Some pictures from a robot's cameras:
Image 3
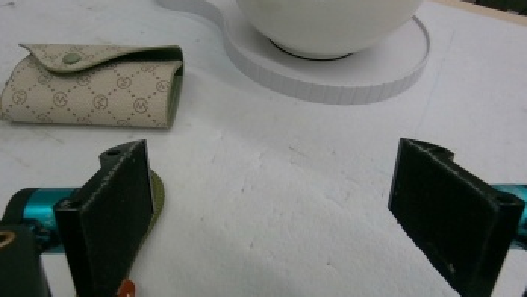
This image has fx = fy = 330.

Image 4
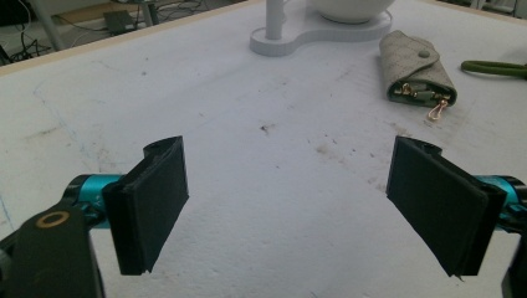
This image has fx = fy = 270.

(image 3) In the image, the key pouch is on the left.
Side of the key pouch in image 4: right.
